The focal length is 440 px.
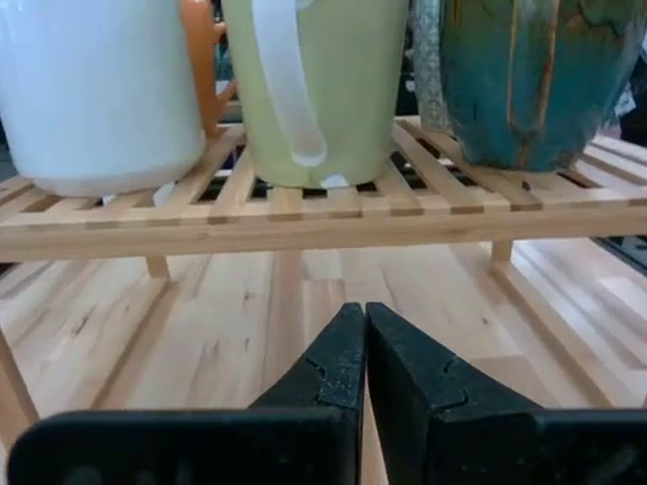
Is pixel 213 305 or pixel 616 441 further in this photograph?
pixel 213 305

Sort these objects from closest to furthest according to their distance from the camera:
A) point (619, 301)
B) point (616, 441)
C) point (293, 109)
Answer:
point (616, 441) < point (293, 109) < point (619, 301)

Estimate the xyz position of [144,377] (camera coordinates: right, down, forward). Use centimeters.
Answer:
(-14.8, 11.2, 35.8)

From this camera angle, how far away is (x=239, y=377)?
13.99 inches

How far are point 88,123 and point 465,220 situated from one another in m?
0.183

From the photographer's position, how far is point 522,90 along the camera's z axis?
20.5cm

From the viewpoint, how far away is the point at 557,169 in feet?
0.784

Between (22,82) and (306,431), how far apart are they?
0.744 ft

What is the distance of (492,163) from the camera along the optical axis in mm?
245

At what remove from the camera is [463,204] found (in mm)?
198

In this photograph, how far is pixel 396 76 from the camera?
0.717 feet

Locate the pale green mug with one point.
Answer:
(316,81)

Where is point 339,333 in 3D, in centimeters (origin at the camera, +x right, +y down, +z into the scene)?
(0.3, 1.8, 8.6)

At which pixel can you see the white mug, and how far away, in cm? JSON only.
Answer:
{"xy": [90, 86], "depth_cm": 20.0}

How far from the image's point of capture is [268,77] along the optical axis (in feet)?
0.537

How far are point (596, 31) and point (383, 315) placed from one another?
175 mm

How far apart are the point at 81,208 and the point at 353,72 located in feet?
0.474

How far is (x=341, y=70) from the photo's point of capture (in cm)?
19.3

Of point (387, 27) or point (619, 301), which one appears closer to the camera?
point (387, 27)
